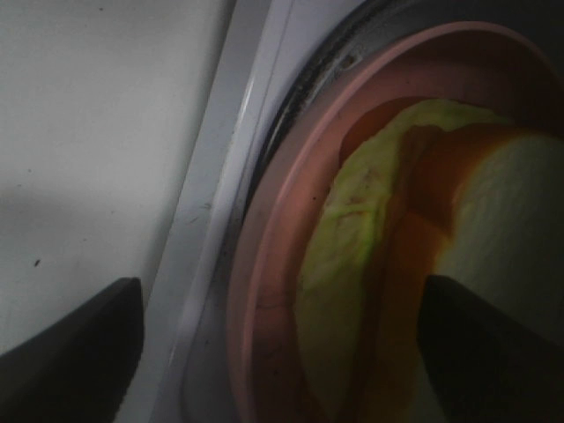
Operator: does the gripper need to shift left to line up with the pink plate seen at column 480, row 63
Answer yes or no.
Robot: no
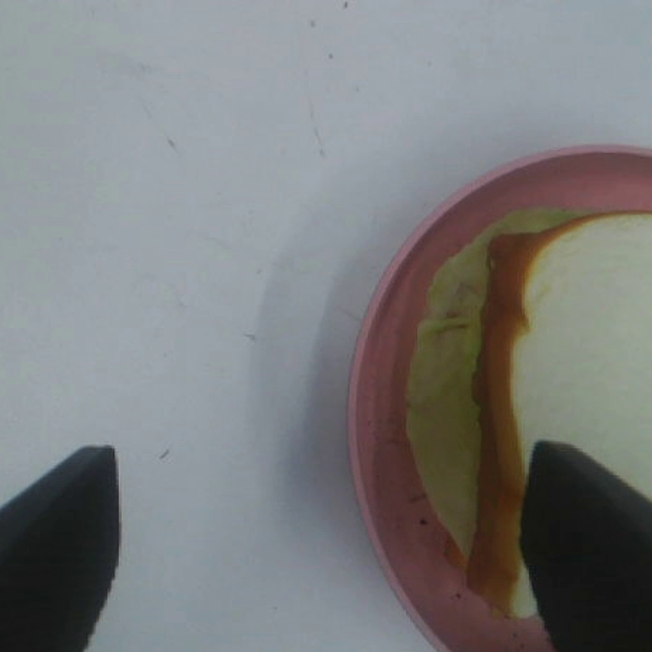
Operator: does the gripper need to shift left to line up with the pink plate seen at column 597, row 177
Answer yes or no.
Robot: no
